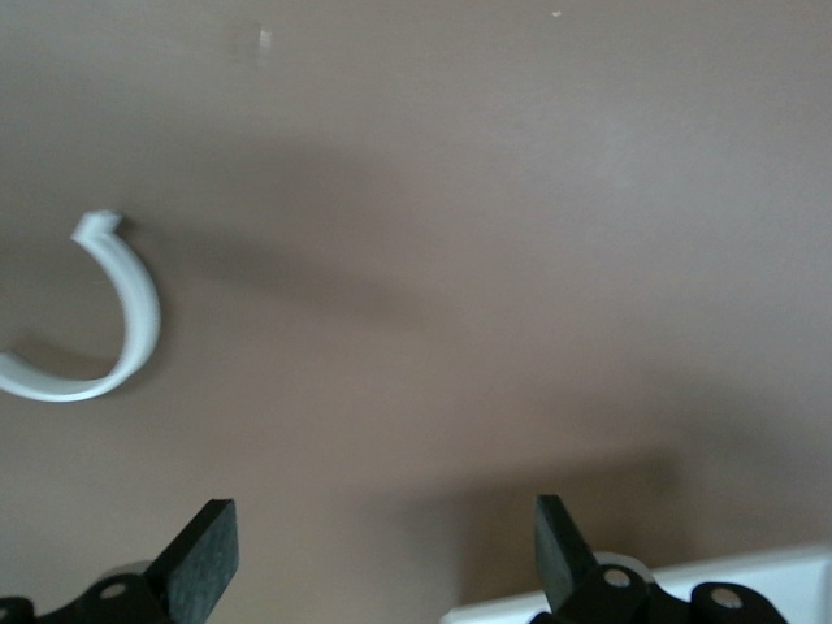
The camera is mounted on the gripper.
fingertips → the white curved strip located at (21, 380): 419 mm
